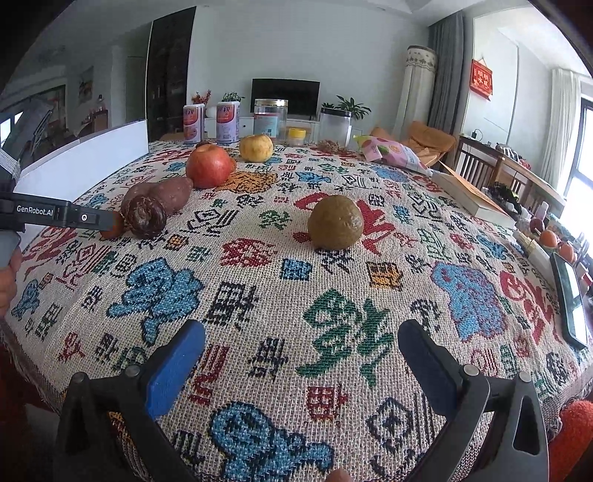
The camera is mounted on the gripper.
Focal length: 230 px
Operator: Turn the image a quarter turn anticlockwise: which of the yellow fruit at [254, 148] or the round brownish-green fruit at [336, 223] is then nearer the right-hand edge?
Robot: the round brownish-green fruit
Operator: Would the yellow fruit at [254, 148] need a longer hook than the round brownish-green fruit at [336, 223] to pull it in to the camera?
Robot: yes
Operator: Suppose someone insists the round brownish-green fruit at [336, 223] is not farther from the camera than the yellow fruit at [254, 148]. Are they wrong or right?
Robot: right
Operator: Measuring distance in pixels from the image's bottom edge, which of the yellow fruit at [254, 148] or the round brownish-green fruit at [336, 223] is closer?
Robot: the round brownish-green fruit
